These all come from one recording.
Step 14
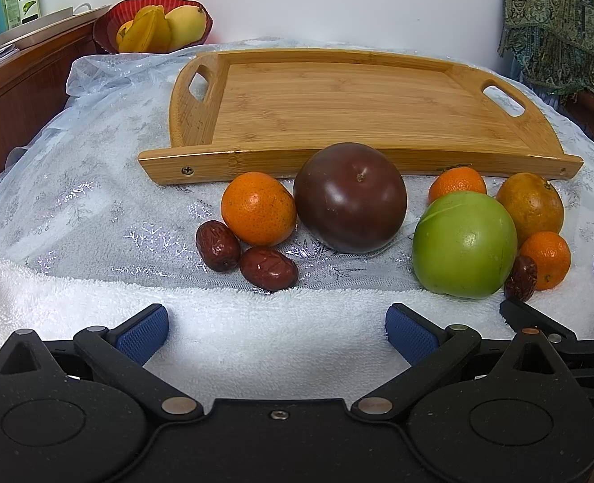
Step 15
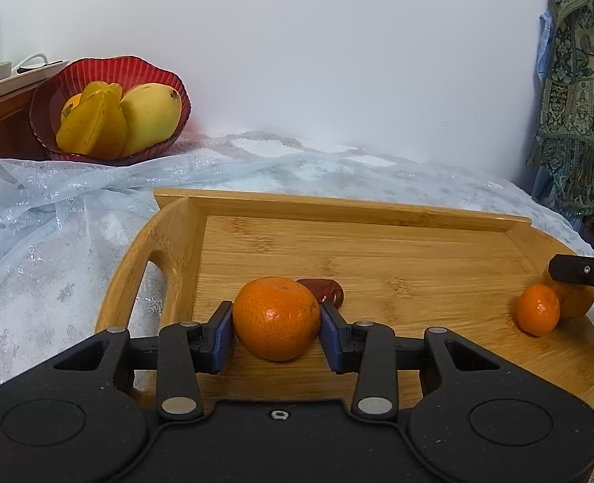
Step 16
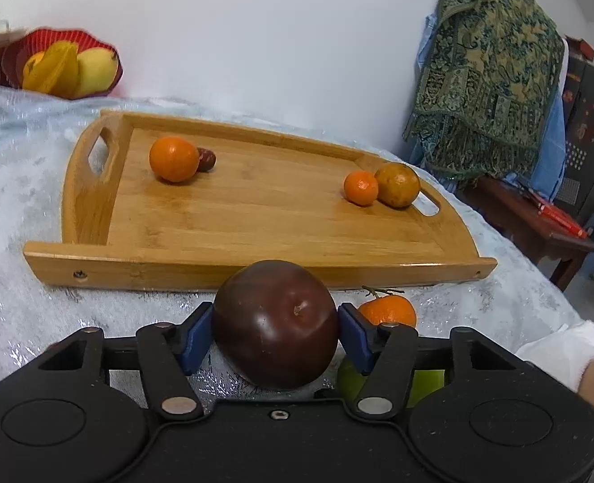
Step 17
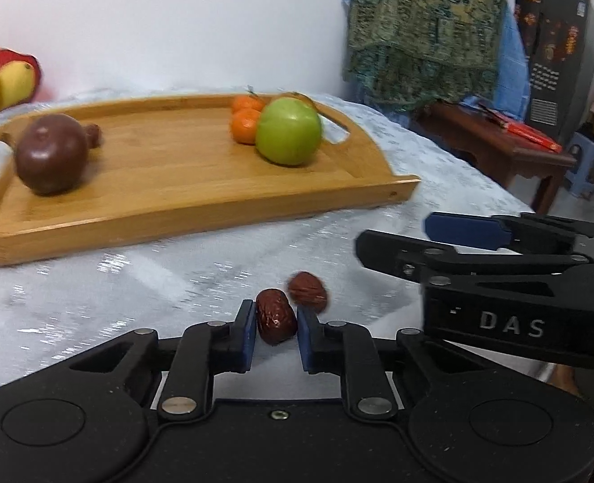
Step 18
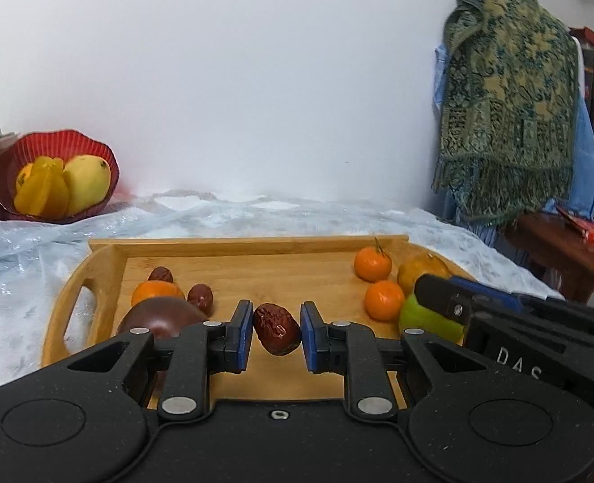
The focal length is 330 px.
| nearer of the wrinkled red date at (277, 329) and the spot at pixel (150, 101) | the wrinkled red date at (277, 329) |
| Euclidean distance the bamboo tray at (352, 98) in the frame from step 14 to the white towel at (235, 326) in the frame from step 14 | 25.4 centimeters |
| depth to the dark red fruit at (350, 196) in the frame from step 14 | 16.4 centimeters |
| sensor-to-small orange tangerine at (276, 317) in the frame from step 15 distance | 13.0 centimeters |
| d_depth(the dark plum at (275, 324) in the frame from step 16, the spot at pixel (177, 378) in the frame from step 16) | 5.5 centimeters |
